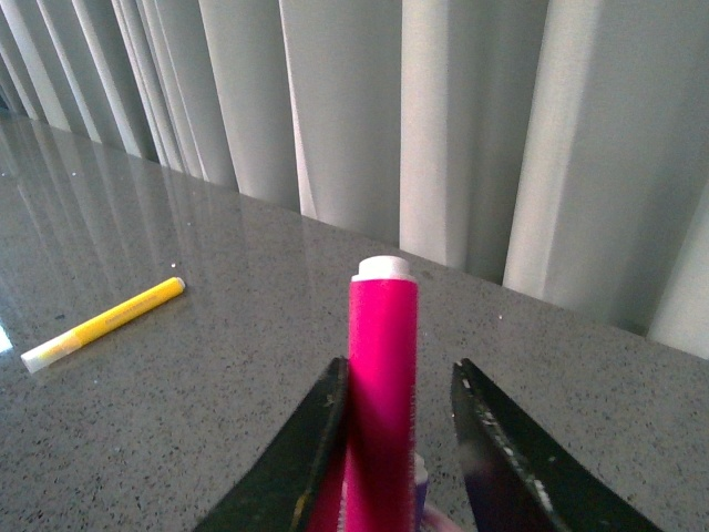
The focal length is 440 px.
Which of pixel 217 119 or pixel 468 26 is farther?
pixel 217 119

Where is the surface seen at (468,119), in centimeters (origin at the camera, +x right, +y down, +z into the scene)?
(10.1, -13.6, 39.2)

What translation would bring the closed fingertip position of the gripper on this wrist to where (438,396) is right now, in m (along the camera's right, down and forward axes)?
(0.050, 0.064, 0.207)

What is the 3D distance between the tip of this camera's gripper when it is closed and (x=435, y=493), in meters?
0.179

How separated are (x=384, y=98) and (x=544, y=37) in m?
0.178

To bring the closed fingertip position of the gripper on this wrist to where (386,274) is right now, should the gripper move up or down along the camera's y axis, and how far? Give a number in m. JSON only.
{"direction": "up", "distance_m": 0.022}

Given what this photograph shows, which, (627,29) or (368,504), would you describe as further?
(627,29)

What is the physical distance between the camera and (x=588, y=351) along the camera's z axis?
1.100 feet

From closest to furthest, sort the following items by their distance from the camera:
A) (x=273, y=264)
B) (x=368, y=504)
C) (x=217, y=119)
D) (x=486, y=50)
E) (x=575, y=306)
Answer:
(x=368, y=504)
(x=486, y=50)
(x=575, y=306)
(x=273, y=264)
(x=217, y=119)

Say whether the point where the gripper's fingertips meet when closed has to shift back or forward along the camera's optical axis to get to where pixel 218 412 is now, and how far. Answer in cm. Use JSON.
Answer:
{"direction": "forward", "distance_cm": 20.5}

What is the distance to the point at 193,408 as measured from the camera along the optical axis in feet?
1.016

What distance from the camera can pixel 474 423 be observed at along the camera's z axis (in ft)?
0.270

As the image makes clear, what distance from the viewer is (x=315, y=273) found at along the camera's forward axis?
45.6 cm

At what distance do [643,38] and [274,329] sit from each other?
33.7 centimetres

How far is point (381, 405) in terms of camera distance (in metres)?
0.089

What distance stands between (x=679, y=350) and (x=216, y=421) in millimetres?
344

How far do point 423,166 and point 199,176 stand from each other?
0.441m

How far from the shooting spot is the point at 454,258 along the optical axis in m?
0.463

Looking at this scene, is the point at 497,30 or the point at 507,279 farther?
the point at 507,279

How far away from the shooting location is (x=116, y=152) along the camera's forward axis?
90.2cm

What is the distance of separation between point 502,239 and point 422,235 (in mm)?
80

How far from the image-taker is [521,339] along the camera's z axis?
1.158 feet

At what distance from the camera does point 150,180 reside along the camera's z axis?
2.420 feet

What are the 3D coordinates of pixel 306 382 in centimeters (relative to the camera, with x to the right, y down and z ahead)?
(-3.6, 8.2, 32.5)

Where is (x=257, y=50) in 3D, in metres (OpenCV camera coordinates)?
(-0.115, -0.260, 0.515)

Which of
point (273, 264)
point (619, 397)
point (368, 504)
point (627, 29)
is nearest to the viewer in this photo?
point (368, 504)

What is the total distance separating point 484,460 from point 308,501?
0.035 metres
